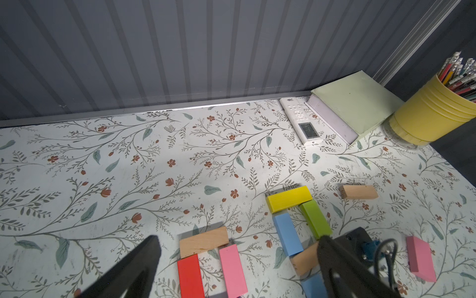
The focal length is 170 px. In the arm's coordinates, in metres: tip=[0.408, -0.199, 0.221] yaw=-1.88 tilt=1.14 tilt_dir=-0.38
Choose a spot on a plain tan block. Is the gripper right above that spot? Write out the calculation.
Plain tan block: pixel (205, 241)
Going straight down, the gripper lands at: (217, 270)
Gap right in the image ≈ -0.020 m
Gap up in the image ≈ 0.034 m
Image right, in the arm's axes = (cos(yaw), sin(yaw)) = (cos(-1.88), sin(-1.88)) = (-0.304, -0.953)
Image up, in the arm's axes = (-sin(yaw), cos(yaw)) = (0.953, -0.304)
Move = gap right × image right + gap up × image up = -0.020 × (-0.304, -0.953) + 0.034 × (0.953, -0.304) = (0.038, 0.009) m
Target = tip + move = (0.408, -0.199) + (0.038, 0.009) = (0.446, -0.190) m
Distance to move = √(0.038² + 0.009²) = 0.039 m
Lined up (within 0.02 m)? 0.039 ≥ 0.02, so no
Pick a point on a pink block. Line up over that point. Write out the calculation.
Pink block: pixel (233, 274)
Going straight down, the gripper lands at: (217, 270)
Gap right in the image ≈ 0.024 m
Gap up in the image ≈ -0.006 m
Image right, in the arm's axes = (cos(yaw), sin(yaw)) = (cos(-1.88), sin(-1.88)) = (-0.304, -0.953)
Image up, in the arm's axes = (-sin(yaw), cos(yaw)) = (0.953, -0.304)
Move = gap right × image right + gap up × image up = 0.024 × (-0.304, -0.953) + (-0.006) × (0.953, -0.304) = (-0.013, -0.021) m
Target = tip + move = (0.408, -0.199) + (-0.013, -0.021) = (0.395, -0.220) m
Distance to move = √((-0.013)² + (-0.021)²) = 0.025 m
Lined up to begin with (within 0.02 m)? 0.025 ≥ 0.02, so no
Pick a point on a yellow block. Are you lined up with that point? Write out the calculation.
Yellow block: pixel (280, 201)
Going straight down, the gripper lands at: (217, 270)
Gap right in the image ≈ 0.111 m
Gap up in the image ≈ 0.102 m
Image right, in the arm's axes = (cos(yaw), sin(yaw)) = (cos(-1.88), sin(-1.88)) = (-0.304, -0.953)
Image up, in the arm's axes = (-sin(yaw), cos(yaw)) = (0.953, -0.304)
Move = gap right × image right + gap up × image up = 0.111 × (-0.304, -0.953) + 0.102 × (0.953, -0.304) = (0.063, -0.137) m
Target = tip + move = (0.408, -0.199) + (0.063, -0.137) = (0.471, -0.336) m
Distance to move = √(0.063² + (-0.137)²) = 0.151 m
Lined up (within 0.02 m)? 0.151 ≥ 0.02, so no
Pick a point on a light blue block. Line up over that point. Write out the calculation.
Light blue block: pixel (283, 222)
Going straight down, the gripper lands at: (217, 270)
Gap right in the image ≈ 0.112 m
Gap up in the image ≈ 0.065 m
Image right, in the arm's axes = (cos(yaw), sin(yaw)) = (cos(-1.88), sin(-1.88)) = (-0.304, -0.953)
Image up, in the arm's axes = (-sin(yaw), cos(yaw)) = (0.953, -0.304)
Move = gap right × image right + gap up × image up = 0.112 × (-0.304, -0.953) + 0.065 × (0.953, -0.304) = (0.028, -0.126) m
Target = tip + move = (0.408, -0.199) + (0.028, -0.126) = (0.436, -0.325) m
Distance to move = √(0.028² + (-0.126)²) = 0.129 m
Lined up to begin with (within 0.02 m)? 0.129 ≥ 0.02, so no
